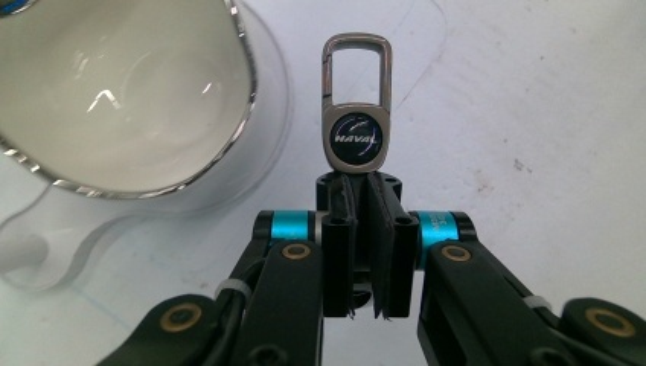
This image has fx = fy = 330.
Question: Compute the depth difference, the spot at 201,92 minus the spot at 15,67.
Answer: 67 millimeters

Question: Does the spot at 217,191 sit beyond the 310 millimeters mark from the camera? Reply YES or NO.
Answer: NO

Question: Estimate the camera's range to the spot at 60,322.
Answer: 243 millimeters

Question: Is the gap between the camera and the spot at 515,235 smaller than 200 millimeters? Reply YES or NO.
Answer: NO

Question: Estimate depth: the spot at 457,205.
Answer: 250 millimeters

